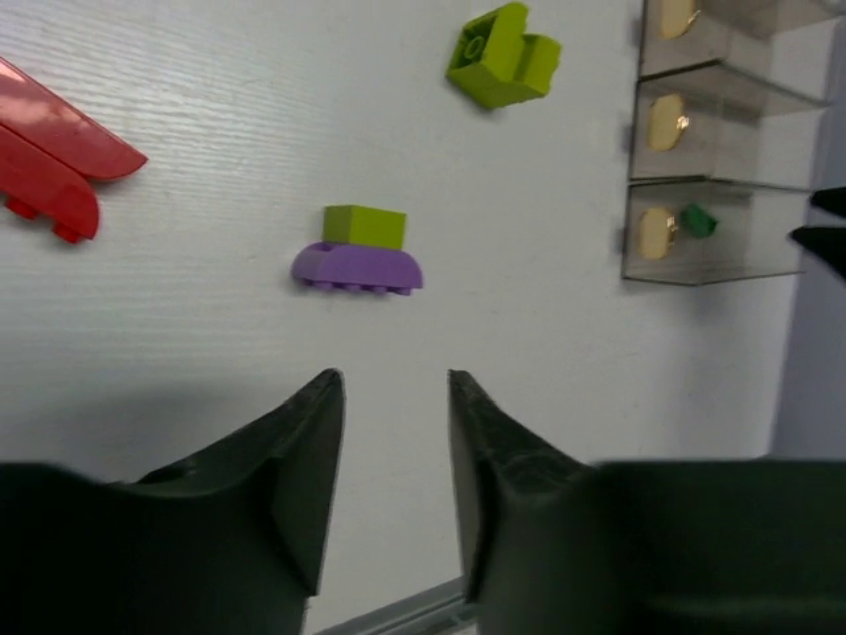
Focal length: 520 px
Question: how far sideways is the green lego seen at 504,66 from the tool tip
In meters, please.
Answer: 0.05 meters right

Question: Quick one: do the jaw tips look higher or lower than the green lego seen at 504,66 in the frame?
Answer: lower

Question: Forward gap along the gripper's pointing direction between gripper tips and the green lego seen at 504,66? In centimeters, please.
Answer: about 21 centimeters

